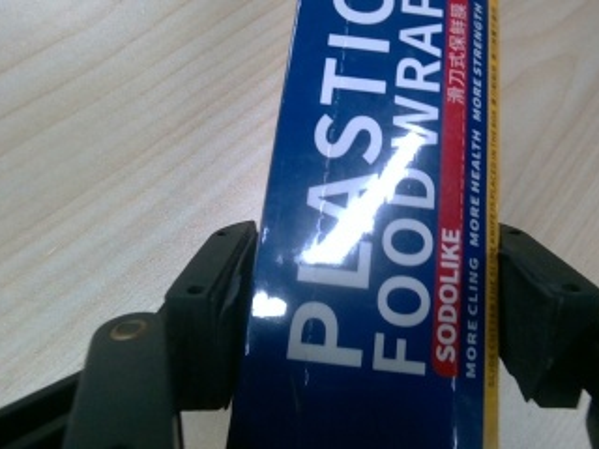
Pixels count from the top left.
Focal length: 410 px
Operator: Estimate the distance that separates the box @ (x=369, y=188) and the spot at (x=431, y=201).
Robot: 1.3 centimetres
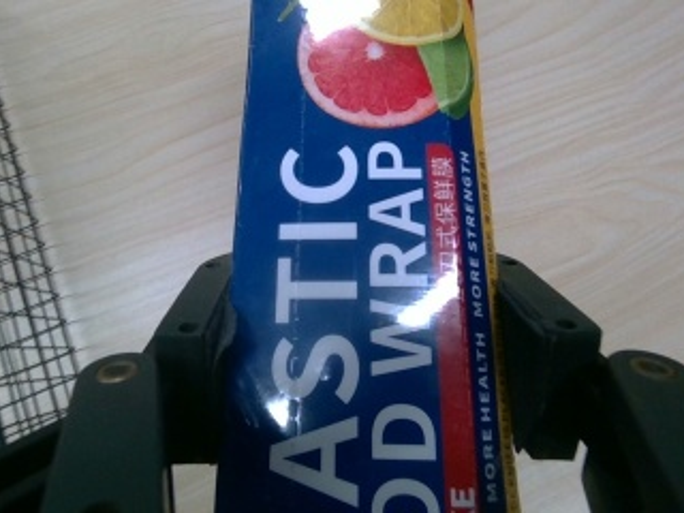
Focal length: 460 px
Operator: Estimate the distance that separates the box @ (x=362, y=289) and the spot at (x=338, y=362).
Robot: 1.3 centimetres
